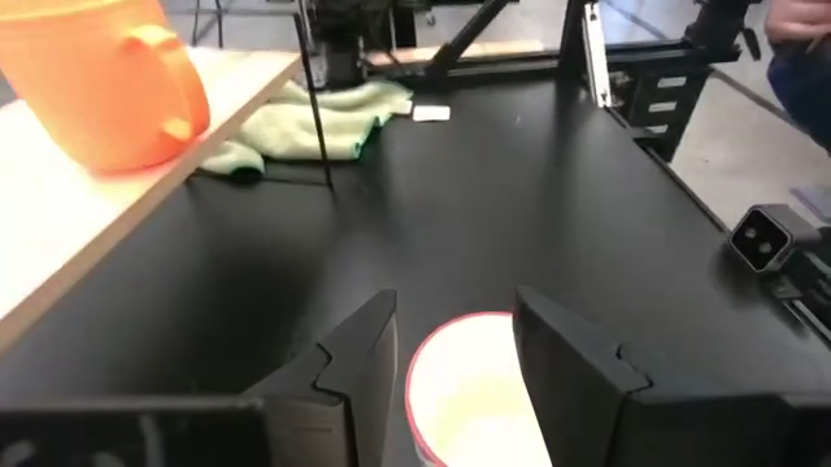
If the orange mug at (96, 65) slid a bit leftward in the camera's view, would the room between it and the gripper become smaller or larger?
larger
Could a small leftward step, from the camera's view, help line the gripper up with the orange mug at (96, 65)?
yes
